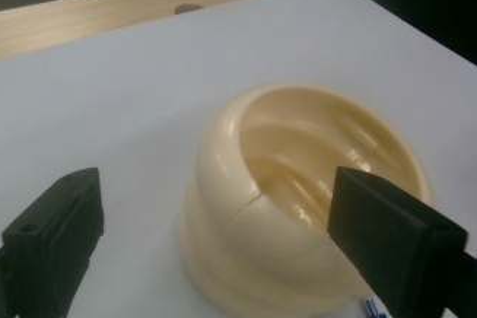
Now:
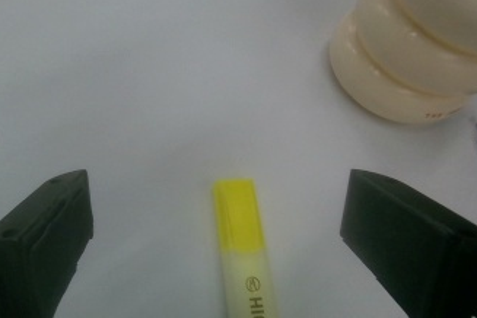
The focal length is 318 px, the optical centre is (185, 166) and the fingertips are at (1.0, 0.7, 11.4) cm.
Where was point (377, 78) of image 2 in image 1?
[212, 281]
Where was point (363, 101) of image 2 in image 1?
[209, 300]
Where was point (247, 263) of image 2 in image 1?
out of view
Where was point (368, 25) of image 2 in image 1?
[192, 227]
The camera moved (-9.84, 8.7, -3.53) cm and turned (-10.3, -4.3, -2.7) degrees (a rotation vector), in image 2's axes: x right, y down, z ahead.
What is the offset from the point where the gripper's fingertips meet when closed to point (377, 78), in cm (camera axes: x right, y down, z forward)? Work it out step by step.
Same point in image 1: (212, 281)
Lens distortion: small
Without the rotation = (212, 281) rotated by (10.3, 4.3, 2.7) degrees = (230, 222)
Parallax in x = 230 - 377 = -147 px
Pixels from centre = 230 - 185 = 45 px
Depth = (focal length * move right - pixels from centre * move ahead) / parallax = (318 * (-9.84) - 45 * (-3.53)) / (-147) = (-3129.12 - (-158.85)) / (-147) = -2970.27 / (-147) = 20.2 cm
Right of the camera: about 12.3 cm
Down from the camera: about -5.7 cm
From the fingertips = (right, down, depth) - fingertips = (12.3, -5.7, 20.2) - (1.0, 0.7, 11.4) = (11.3, -6.4, 8.8) cm
Would the fingertips close on that exact spot? no
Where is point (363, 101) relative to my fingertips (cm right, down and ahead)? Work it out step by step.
Same point in image 1: (209, 300)
Lens distortion: small
Without the rotation = (209, 300) rotated by (10.3, 4.3, 2.7) degrees = (226, 239)
Parallax in y = 239 - 101 = 138 px
Pixels from centre = 239 - 166 = 73 px
Depth = (focal length * move down - pixels from centre * move ahead) / parallax = (318 * 8.7 - 73 * (-3.53)) / 138 = (2766.6 - (-257.69)) / 138 = 3024.29 / 138 = 21.9 cm
Right of the camera: about 12.4 cm
Down from the camera: about -4.6 cm
From the fingertips = (right, down, depth) - fingertips = (12.4, -4.6, 21.9) - (1.0, 0.7, 11.4) = (11.4, -5.3, 10.5) cm
Would the fingertips close on that exact spot? no
